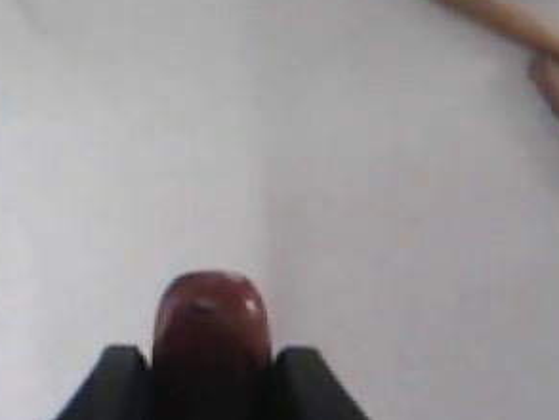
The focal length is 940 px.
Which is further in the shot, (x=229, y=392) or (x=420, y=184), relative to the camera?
(x=420, y=184)

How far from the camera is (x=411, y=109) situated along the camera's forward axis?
0.24 metres

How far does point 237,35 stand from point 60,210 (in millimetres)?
63

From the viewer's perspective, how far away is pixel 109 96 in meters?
0.23

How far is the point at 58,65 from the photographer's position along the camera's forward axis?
0.768 feet

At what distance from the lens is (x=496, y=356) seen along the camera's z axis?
0.24 metres

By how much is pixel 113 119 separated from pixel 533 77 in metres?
0.10

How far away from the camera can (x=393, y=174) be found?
0.24m

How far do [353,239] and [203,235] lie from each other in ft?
0.12

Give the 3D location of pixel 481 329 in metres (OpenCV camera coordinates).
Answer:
(0.050, 0.029, 0.242)

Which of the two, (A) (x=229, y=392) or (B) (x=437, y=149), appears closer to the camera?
(A) (x=229, y=392)

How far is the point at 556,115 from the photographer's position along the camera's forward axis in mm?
242

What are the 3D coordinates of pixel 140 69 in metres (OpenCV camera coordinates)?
(-0.035, -0.036, 0.235)

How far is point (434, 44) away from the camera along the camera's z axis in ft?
0.79

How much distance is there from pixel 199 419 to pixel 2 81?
5.82 inches

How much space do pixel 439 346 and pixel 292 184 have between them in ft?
0.18

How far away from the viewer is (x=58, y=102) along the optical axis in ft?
0.77

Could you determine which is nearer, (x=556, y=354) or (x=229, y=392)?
(x=229, y=392)

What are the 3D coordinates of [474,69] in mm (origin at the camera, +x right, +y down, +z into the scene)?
(48, -35, 240)

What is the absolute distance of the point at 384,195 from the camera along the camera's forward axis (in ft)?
0.79
